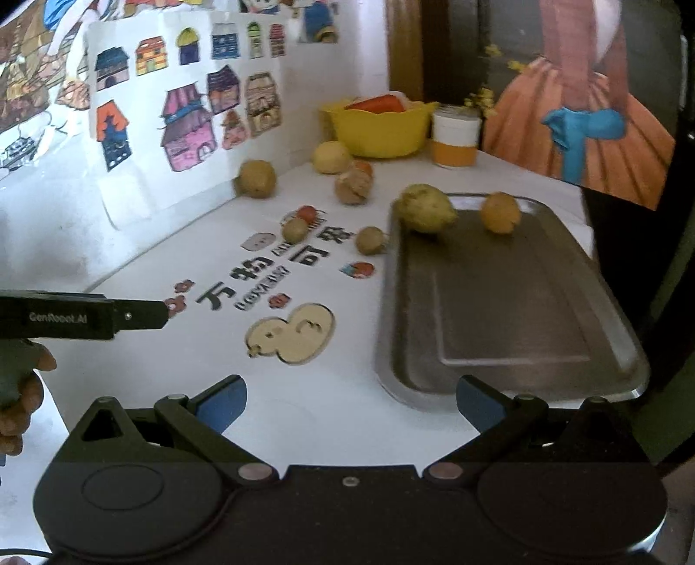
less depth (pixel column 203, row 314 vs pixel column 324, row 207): Pixel column 203, row 314.
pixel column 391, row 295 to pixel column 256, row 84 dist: 391 millimetres.
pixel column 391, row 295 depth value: 251 millimetres.
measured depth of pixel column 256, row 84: 394 millimetres.
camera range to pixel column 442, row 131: 472 millimetres.
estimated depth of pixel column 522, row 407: 80 millimetres.
